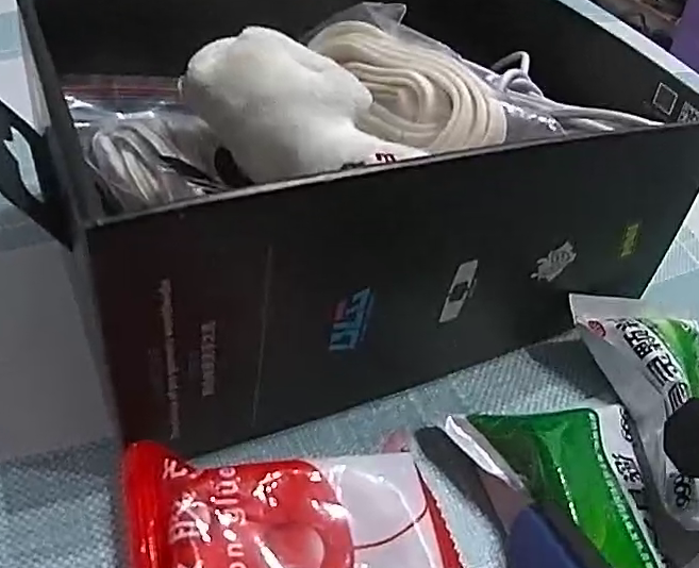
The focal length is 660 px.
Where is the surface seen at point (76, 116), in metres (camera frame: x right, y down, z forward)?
(-0.081, -0.052, 0.180)

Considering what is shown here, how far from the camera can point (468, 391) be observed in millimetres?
175

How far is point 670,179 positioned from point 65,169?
0.152 m

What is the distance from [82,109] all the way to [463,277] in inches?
4.82

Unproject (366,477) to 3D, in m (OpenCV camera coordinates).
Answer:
(0.004, 0.038, 0.125)

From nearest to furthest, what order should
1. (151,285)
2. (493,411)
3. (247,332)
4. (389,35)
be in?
(151,285) < (247,332) < (493,411) < (389,35)

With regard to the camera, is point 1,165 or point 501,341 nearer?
point 1,165

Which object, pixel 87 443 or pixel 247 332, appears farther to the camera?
pixel 87 443

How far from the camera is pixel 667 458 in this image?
15.0cm

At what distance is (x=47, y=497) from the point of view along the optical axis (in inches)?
5.16

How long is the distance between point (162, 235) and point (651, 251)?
15.6cm

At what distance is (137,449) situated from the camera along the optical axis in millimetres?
129

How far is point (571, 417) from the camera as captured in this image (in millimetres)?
157

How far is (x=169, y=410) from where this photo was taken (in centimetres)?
12.8

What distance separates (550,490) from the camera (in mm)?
136

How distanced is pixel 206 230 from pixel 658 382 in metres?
0.130

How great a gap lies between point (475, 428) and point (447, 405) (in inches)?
0.70

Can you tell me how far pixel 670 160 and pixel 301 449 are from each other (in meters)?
0.123

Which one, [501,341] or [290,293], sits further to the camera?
[501,341]

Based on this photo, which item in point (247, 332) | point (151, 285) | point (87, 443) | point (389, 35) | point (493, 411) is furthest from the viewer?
point (389, 35)

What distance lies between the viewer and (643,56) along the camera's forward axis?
18.7 cm

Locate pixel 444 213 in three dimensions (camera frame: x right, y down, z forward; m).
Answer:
(0.019, -0.014, 0.127)

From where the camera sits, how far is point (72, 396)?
15.2 cm
